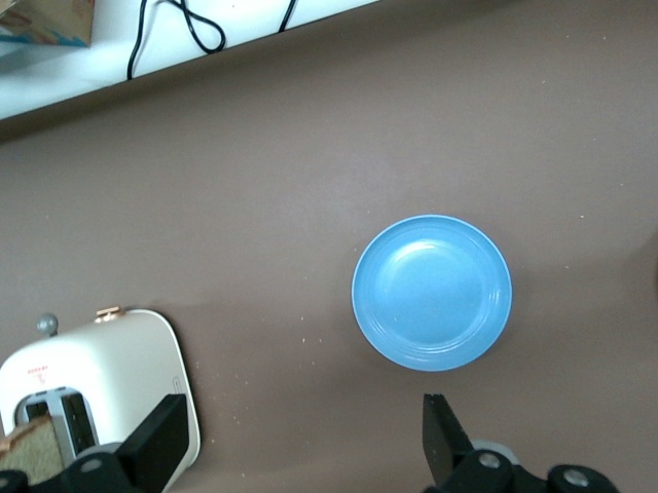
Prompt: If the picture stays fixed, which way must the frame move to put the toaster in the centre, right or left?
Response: left

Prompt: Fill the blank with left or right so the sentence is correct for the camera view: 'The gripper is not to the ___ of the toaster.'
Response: left

